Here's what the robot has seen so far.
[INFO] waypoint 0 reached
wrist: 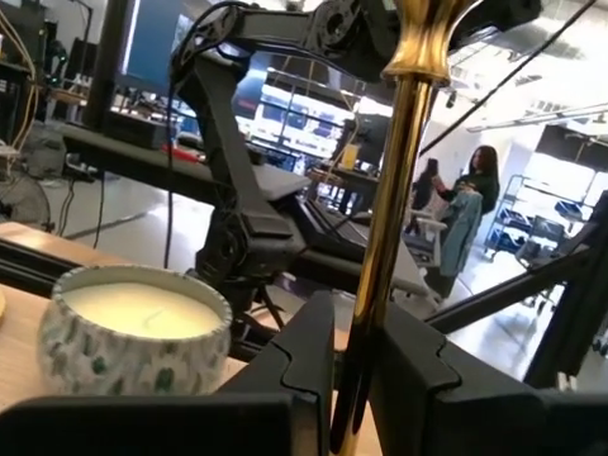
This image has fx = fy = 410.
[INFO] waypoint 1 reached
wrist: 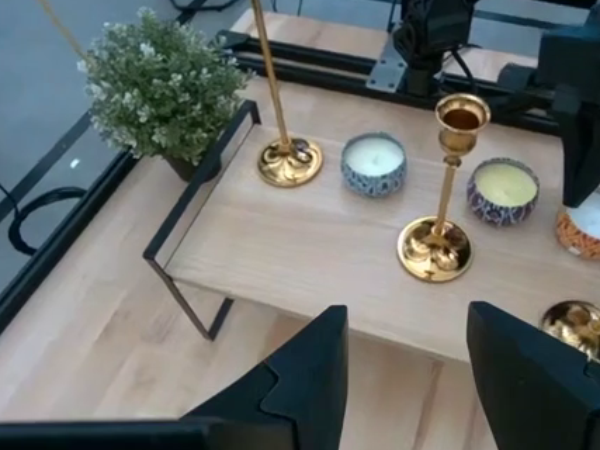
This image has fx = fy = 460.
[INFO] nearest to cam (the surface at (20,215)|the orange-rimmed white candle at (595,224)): The orange-rimmed white candle at (595,224).
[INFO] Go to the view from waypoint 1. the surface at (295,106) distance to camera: 746 millimeters.
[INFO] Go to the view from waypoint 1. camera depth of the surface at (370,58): 785 millimeters.
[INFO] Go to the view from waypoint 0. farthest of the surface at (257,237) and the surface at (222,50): The surface at (222,50).
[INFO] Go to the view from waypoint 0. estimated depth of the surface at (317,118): 3858 millimeters.
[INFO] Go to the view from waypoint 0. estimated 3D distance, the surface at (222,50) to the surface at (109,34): 331 millimeters.
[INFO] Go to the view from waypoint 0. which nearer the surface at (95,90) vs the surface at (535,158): The surface at (95,90).
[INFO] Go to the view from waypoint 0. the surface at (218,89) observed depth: 521 millimeters.
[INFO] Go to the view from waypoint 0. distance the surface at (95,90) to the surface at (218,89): 400 millimeters.
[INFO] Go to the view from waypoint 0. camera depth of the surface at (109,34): 730 millimeters.
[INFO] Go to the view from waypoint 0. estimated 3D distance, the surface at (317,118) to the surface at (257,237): 3569 millimeters.
